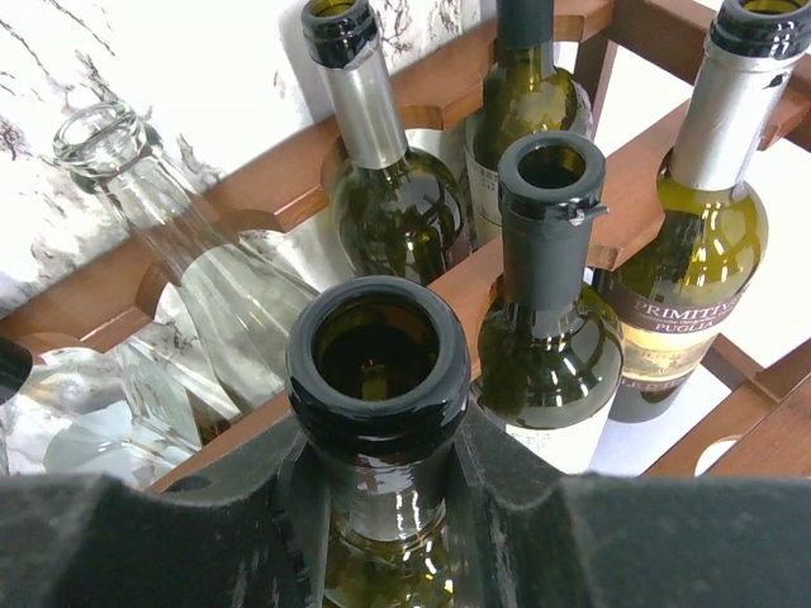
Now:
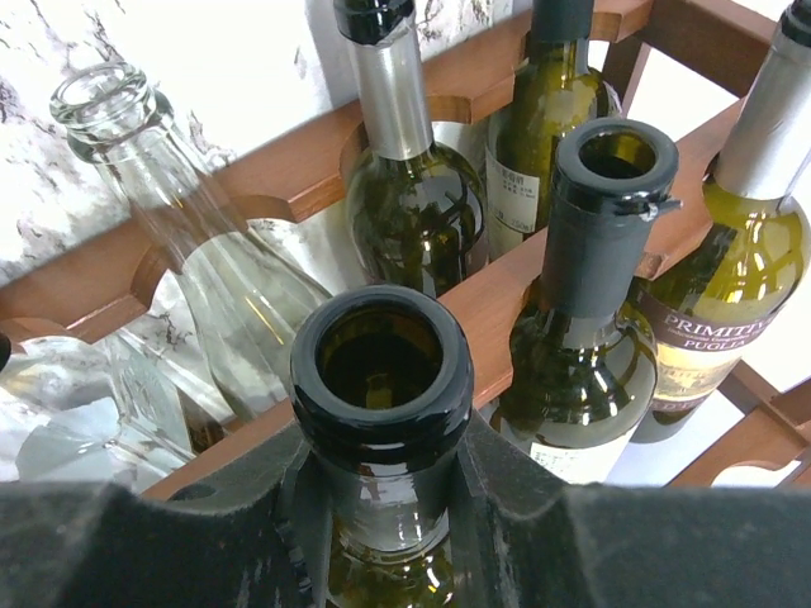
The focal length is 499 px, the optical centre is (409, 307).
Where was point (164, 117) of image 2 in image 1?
[154, 148]
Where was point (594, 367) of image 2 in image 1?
[562, 353]
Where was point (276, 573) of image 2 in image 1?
on the gripper
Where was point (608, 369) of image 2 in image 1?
[575, 354]
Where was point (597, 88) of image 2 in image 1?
[567, 86]
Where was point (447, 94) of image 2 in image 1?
[420, 103]
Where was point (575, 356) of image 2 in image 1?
[544, 344]
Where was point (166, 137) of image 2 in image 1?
[158, 165]
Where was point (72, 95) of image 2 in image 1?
[72, 135]
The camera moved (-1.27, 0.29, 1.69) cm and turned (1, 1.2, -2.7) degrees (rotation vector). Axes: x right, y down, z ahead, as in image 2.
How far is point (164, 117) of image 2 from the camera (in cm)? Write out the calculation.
Same point in image 1: (154, 148)
Lens distortion: small
Corrected for the turn = (154, 148) rotated by (-1, -1.2, 2.7) degrees = (150, 144)
Parallax in y = 144 - 117 = 27 px
Pixels from centre = 144 - 307 = -163 px
Depth = (focal length * move down - pixels from centre * move ahead) / parallax = (499 * 0.29 - (-163) * 1.69) / 27 = (144.71 - (-275.47)) / 27 = 420.18 / 27 = 15.6 cm
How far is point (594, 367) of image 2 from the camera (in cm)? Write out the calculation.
Same point in image 1: (562, 353)
Lens distortion: small
Corrected for the turn = (562, 353) rotated by (-1, -1.2, 2.7) degrees = (548, 368)
Parallax in x = 548 - 594 = -46 px
Pixels from centre = 548 - 409 = 139 px
Depth = (focal length * move right - pixels from centre * move ahead) / parallax = (499 * (-1.27) - 139 * 1.69) / (-46) = (-633.73 - 234.91) / (-46) = -868.64 / (-46) = 18.9 cm
